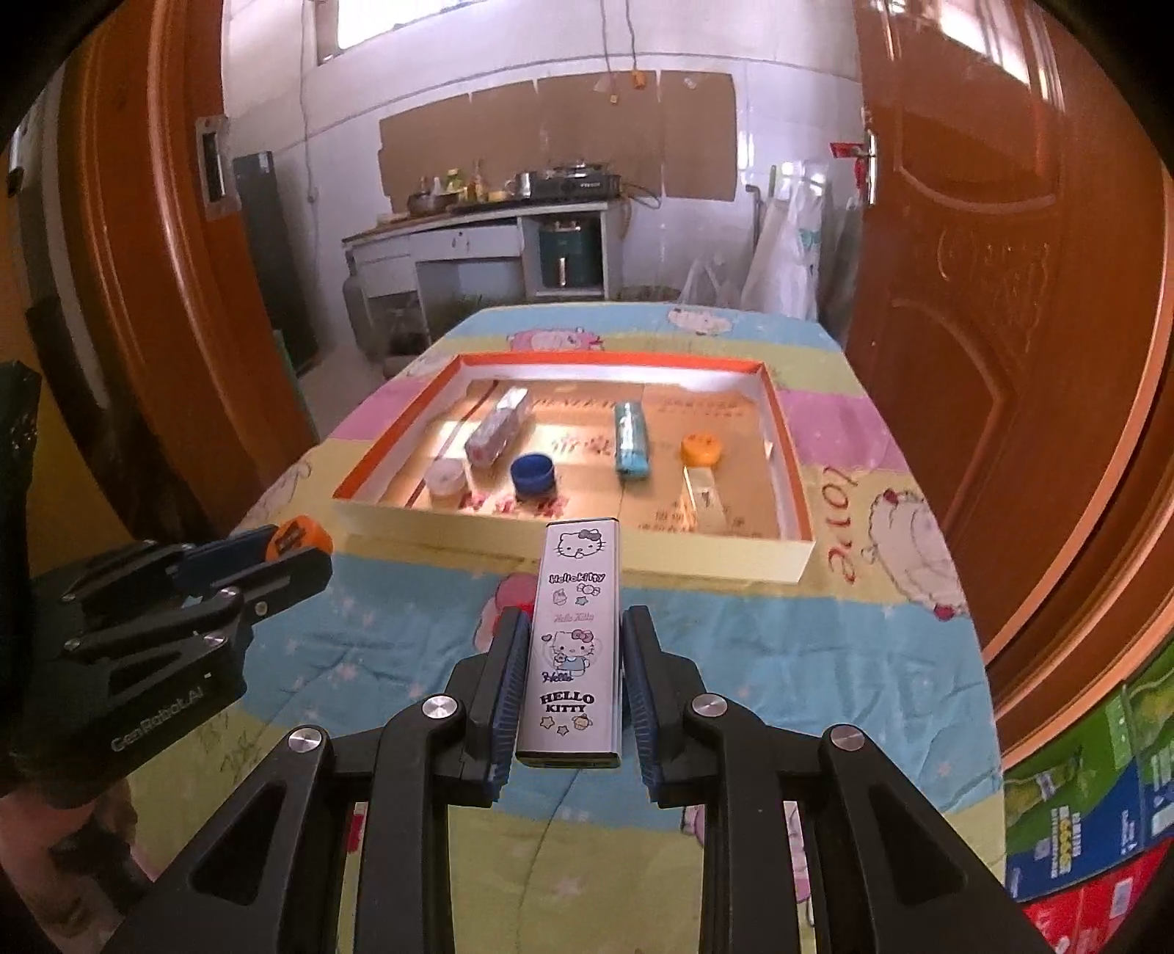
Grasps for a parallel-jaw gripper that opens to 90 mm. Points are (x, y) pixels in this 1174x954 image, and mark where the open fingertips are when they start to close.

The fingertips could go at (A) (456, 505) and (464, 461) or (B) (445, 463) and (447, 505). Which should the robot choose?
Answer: B

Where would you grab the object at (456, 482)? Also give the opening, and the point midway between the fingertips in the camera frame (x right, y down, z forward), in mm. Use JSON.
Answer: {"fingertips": [[414, 488], [482, 478]], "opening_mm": 53, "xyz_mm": [-95, -14, 321]}

